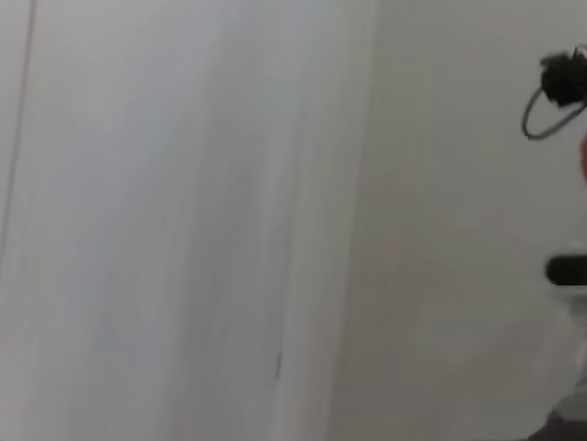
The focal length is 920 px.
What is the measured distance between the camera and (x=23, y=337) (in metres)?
0.73

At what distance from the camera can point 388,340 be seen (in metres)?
1.71

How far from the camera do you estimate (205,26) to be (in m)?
1.00

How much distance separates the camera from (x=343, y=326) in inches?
68.25

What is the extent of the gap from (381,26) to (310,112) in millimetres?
438

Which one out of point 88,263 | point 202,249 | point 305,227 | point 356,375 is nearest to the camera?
point 88,263

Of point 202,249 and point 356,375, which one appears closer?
point 202,249

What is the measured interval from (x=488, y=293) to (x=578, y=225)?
0.654 feet

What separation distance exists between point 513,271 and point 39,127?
1103 millimetres

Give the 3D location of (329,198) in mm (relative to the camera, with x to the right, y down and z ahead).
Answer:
(62, -38, 1570)

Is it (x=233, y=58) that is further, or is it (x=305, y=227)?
(x=305, y=227)

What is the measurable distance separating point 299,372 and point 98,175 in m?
0.76

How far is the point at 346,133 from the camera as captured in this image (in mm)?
1638

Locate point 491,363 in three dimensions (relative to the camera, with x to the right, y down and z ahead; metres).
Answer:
(0.355, 0.257, 1.638)

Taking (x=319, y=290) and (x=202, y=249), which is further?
(x=319, y=290)

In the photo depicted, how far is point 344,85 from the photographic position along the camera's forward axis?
1593 millimetres

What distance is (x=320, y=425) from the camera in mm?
1661

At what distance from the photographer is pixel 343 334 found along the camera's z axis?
5.683 feet

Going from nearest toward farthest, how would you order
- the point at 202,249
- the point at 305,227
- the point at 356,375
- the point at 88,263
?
the point at 88,263 < the point at 202,249 < the point at 305,227 < the point at 356,375

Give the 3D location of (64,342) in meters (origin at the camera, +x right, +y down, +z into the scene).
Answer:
(-0.196, 0.104, 0.794)

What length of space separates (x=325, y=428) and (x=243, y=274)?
0.61 m

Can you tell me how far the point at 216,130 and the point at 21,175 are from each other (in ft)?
1.23

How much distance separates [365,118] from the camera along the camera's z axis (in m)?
1.75
